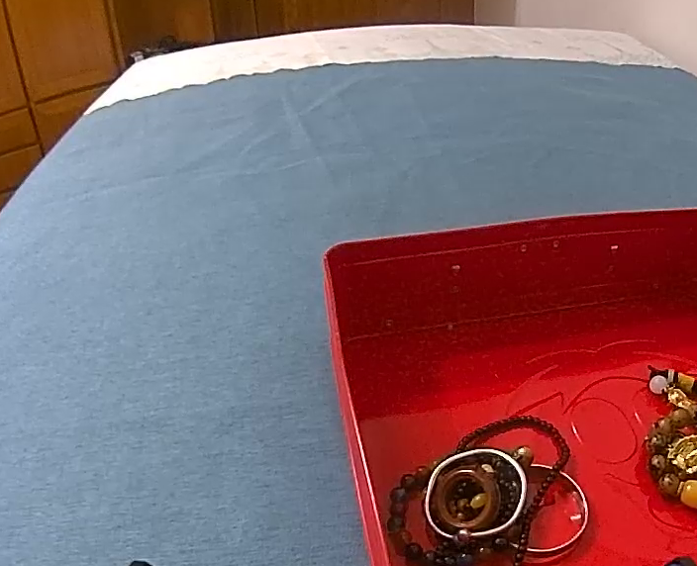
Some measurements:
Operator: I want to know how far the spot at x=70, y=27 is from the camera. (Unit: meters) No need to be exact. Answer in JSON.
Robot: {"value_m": 1.77}
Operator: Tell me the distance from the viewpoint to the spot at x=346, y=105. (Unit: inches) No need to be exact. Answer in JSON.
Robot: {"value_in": 28}
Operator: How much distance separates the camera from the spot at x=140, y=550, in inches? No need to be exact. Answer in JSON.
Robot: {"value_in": 10}
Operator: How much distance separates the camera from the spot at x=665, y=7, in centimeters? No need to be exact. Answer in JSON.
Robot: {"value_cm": 99}
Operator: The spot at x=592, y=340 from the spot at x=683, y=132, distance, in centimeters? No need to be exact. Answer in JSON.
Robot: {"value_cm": 44}
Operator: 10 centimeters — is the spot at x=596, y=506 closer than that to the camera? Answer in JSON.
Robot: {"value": false}
